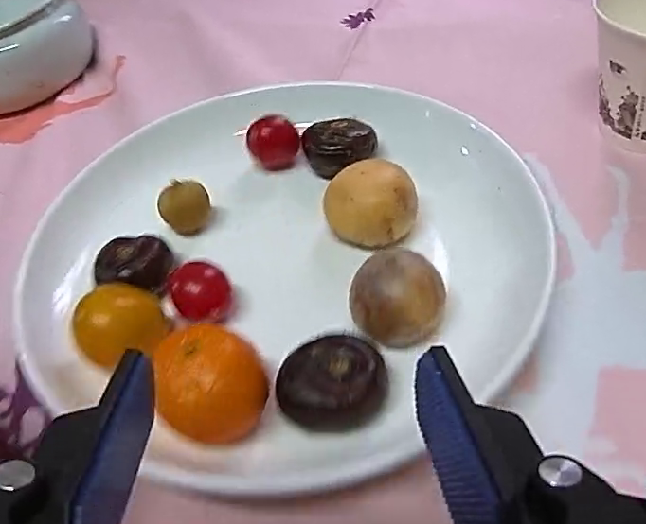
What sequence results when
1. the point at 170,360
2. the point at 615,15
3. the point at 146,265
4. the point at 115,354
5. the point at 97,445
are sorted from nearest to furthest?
the point at 97,445
the point at 170,360
the point at 115,354
the point at 146,265
the point at 615,15

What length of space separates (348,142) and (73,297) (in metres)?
0.17

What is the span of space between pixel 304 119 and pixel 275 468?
21.3 centimetres

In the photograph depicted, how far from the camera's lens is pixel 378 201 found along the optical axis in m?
0.27

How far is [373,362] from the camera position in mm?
215

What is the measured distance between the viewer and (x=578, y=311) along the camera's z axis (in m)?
0.24

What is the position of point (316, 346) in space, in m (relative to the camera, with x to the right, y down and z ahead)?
(-0.002, 0.032, 0.221)

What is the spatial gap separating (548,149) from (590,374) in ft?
0.49

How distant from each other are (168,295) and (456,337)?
0.13m

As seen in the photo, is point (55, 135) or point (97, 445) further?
point (55, 135)

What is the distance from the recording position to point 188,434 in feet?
0.67

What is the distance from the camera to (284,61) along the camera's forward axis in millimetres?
415

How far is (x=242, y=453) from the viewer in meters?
0.21

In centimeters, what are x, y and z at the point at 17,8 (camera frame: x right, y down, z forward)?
(-25.6, -21.0, 40.7)

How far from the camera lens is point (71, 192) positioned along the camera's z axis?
30.2cm

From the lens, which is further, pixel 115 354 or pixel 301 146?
pixel 301 146

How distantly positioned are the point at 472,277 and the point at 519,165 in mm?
61

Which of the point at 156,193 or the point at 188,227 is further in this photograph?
the point at 156,193

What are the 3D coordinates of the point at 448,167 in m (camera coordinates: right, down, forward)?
(0.067, -0.050, 0.304)

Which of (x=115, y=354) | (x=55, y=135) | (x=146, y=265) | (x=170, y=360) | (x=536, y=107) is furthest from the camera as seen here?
(x=55, y=135)

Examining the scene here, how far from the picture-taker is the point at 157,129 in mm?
336

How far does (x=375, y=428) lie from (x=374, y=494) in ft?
0.08

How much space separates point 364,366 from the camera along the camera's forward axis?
0.21 m
